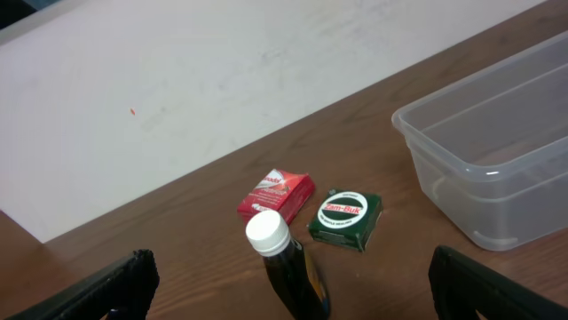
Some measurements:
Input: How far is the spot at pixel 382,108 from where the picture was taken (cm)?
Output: 53.2
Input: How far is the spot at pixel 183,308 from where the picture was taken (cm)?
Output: 33.5
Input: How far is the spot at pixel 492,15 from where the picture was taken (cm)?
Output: 60.7
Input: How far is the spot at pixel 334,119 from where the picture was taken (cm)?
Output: 57.2
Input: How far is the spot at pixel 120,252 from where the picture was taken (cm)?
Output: 49.6
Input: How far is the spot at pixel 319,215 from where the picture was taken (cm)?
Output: 32.9
